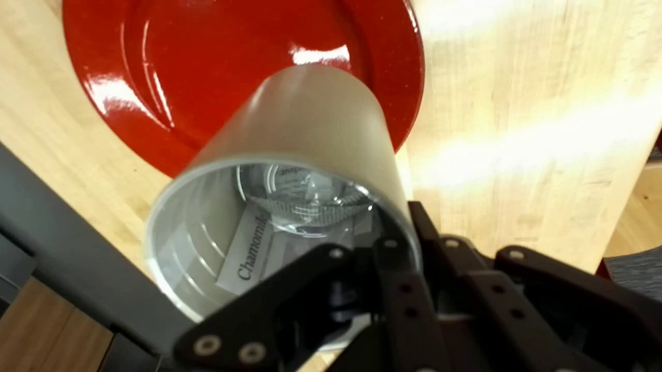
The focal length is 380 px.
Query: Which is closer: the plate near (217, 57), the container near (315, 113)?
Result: The container
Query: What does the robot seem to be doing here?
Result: Holding or moving a cup
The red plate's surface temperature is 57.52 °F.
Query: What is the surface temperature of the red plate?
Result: 57.52 °F
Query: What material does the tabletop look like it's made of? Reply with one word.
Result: Wood
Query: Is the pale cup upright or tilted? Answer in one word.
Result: Tilted
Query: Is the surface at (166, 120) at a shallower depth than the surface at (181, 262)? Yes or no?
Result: No
